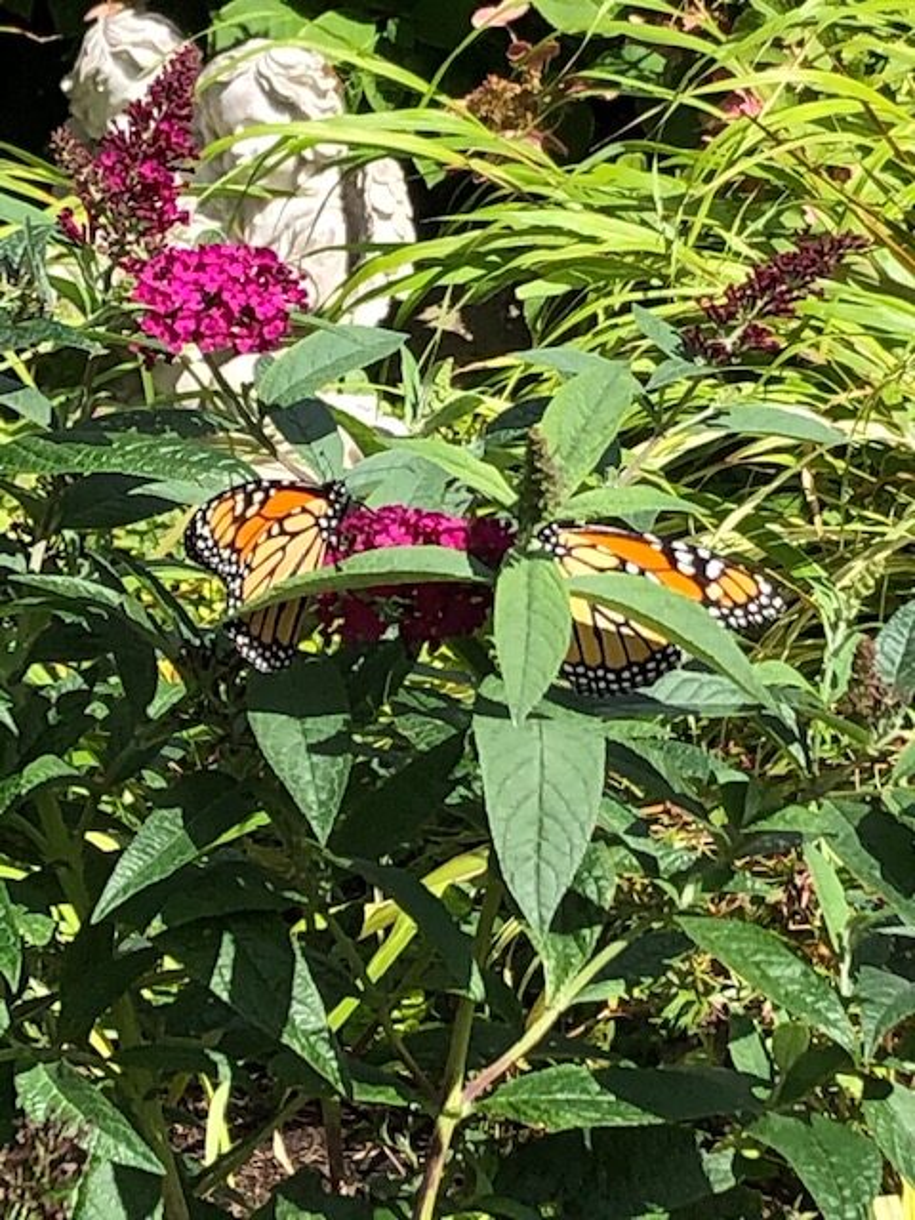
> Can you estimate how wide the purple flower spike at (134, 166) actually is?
1.2 inches
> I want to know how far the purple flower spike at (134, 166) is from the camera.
22.8 inches
